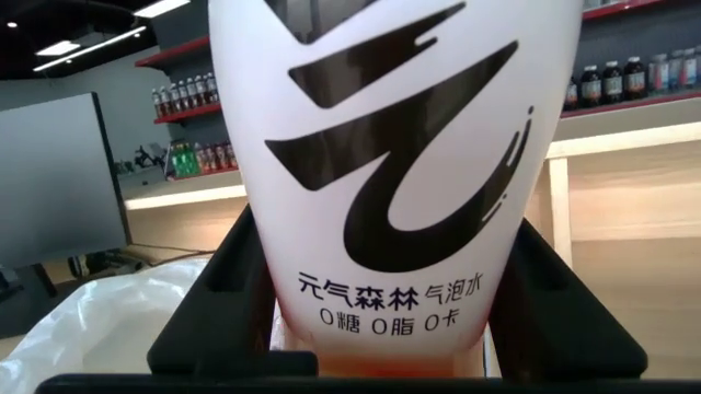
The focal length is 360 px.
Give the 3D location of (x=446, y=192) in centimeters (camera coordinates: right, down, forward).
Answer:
(1.7, -0.1, 6.2)

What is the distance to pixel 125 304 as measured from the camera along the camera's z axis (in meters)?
0.38

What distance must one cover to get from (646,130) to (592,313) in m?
0.40

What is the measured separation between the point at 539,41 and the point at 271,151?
0.05 meters

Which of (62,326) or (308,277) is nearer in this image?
(308,277)

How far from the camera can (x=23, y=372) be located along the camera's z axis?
0.989 feet

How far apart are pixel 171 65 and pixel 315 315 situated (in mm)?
2337

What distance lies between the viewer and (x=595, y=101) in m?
1.52

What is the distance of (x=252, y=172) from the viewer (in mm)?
69

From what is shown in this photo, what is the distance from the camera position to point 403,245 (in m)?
0.07

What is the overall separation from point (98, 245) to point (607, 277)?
816mm

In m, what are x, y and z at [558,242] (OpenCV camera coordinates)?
(0.252, 0.053, 0.426)

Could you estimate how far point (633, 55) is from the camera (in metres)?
1.55

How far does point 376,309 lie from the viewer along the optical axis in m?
0.07

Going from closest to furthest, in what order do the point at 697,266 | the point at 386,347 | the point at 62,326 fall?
the point at 386,347, the point at 62,326, the point at 697,266

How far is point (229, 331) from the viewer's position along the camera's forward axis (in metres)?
0.07

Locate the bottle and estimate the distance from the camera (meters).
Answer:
(395, 164), 0.058 meters

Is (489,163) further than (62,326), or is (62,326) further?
(62,326)
